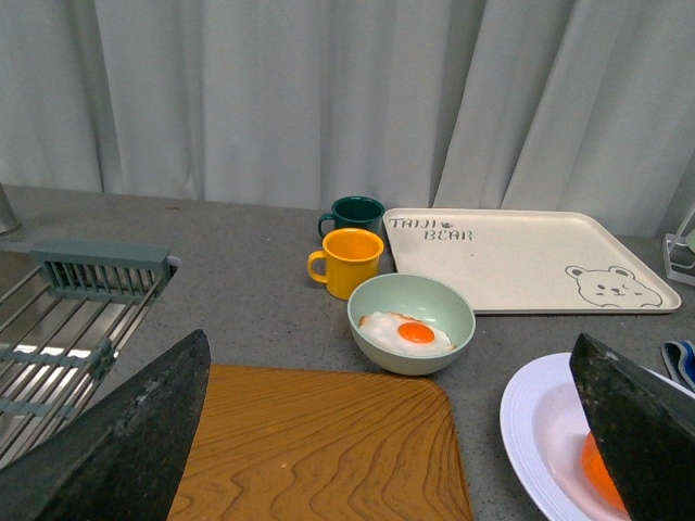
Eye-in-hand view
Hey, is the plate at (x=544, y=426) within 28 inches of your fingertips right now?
yes
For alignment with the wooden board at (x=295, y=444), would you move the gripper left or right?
left
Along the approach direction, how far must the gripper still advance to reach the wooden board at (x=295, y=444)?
about 6.5 inches
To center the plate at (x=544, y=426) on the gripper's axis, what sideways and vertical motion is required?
6.8 inches right, 10.2 inches down
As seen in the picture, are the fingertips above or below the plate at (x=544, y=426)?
above
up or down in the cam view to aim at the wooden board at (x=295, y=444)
down
